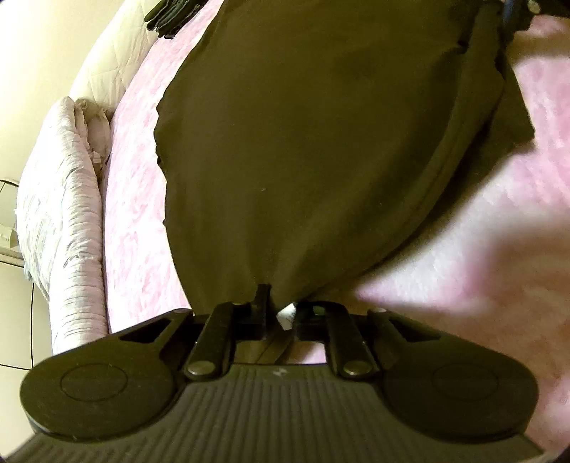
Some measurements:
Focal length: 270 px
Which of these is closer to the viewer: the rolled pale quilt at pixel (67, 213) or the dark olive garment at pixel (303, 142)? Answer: dark olive garment
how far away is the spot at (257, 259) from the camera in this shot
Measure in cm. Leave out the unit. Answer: 16.8
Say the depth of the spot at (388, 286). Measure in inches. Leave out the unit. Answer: 4.8
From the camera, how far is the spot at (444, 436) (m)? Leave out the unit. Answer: 0.034
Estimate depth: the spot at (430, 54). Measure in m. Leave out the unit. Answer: 0.110
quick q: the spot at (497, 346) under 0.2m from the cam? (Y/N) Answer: Y.
